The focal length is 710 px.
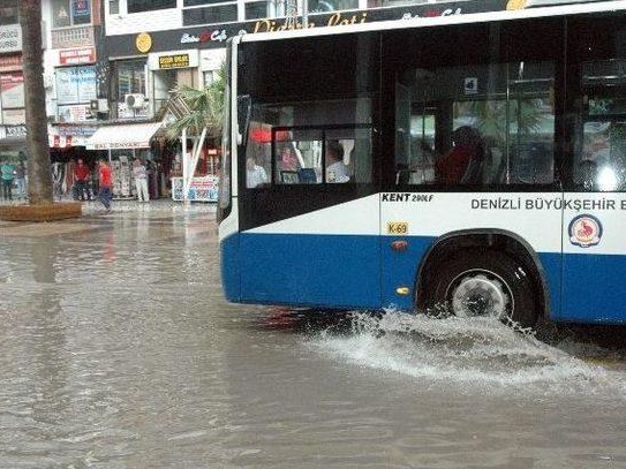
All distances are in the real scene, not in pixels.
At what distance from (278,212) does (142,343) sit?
6.18ft

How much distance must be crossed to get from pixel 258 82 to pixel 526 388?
3.77m

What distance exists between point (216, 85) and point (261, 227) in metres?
21.6

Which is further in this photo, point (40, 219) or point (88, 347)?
point (40, 219)

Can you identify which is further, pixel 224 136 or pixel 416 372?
pixel 224 136

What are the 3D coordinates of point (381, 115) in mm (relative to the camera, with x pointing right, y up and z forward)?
(628, 1096, 6592)

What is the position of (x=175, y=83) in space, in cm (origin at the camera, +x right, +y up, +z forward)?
(-610, 672, 3187)

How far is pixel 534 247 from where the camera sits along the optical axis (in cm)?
616

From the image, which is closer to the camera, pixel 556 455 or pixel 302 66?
pixel 556 455

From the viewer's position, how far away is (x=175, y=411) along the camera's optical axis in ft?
16.7

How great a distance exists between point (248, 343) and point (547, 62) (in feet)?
12.5

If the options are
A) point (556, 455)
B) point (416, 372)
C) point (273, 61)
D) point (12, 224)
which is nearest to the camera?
point (556, 455)

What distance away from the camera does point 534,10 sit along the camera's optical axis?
6.13 metres

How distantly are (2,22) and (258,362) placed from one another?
34.5m

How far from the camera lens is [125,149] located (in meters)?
31.2

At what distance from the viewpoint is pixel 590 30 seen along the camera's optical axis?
597cm

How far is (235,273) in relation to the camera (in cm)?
718

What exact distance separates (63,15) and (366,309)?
104ft

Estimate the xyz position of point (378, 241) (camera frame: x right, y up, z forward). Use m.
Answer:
(0.61, -0.06, 6.63)

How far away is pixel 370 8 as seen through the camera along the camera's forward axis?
2730 cm

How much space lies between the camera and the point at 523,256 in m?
6.31

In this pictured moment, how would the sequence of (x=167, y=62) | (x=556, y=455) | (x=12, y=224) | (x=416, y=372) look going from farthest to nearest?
(x=167, y=62)
(x=12, y=224)
(x=416, y=372)
(x=556, y=455)

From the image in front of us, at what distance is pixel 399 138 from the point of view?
656 cm
